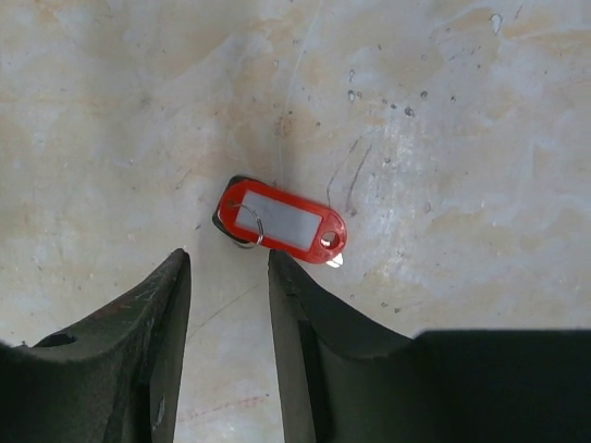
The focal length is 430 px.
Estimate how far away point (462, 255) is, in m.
0.159
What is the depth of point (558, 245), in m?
0.154
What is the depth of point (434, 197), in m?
0.155
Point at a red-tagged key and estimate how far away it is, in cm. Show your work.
Pixel: (268, 217)
Edge pixels: (219, 200), (344, 247)
Apparent span = sqrt((344 - 219)^2 + (247 - 200)^2) = 134 px
Actual span: about 5.1 cm
Distance = focal length * actual span / apparent span = 430 * 5.1 / 134 = 16.4 cm
